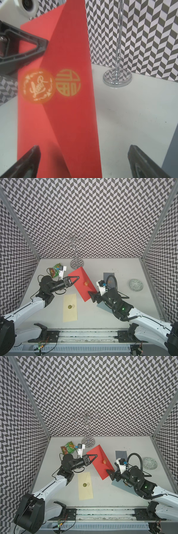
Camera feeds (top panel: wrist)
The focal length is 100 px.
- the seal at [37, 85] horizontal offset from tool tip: left: 4.7 centimetres
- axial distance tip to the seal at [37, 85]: 4.1 centimetres
